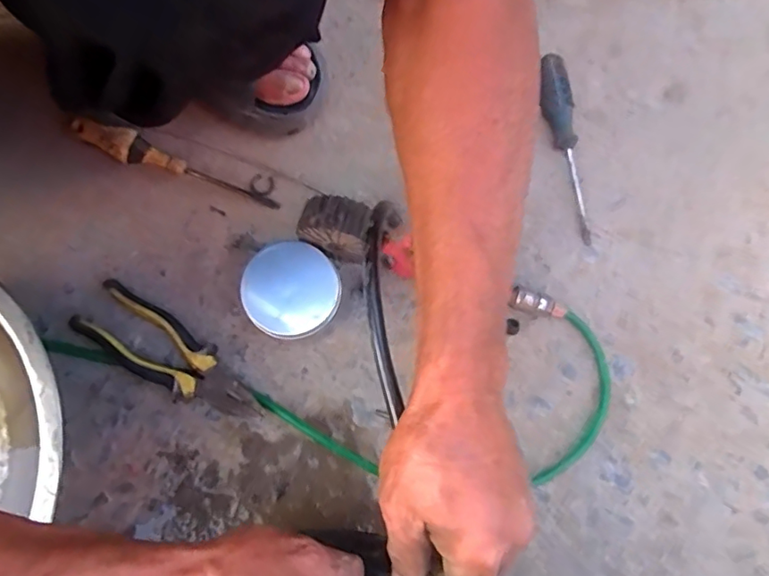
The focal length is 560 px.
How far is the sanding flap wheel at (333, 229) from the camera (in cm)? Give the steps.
Edges: (298, 219), (366, 241)
Physical size across the view ≈ 6.1 cm
Size in the image = √((366 − 298)² + (241 − 219)²) = 71 px
Depth = focal length × physical size ÷ size in the image = 560 × 6.1 ÷ 71 = 48.1 cm
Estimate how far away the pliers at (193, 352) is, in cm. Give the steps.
Edges: (105, 289), (256, 401)
Physical size across the view ≈ 16.9 cm
Size in the image = √((256 − 105)² + (401 − 289)²) = 188 px
Depth = focal length × physical size ÷ size in the image = 560 × 16.9 ÷ 188 = 50.3 cm
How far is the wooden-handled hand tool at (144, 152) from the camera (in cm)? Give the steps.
Edges: (70, 128), (271, 189)
Physical size across the view ≈ 20.1 cm
Size in the image = √((271 − 70)² + (189 − 128)²) = 210 px
Depth = focal length × physical size ÷ size in the image = 560 × 20.1 ÷ 210 = 53.6 cm
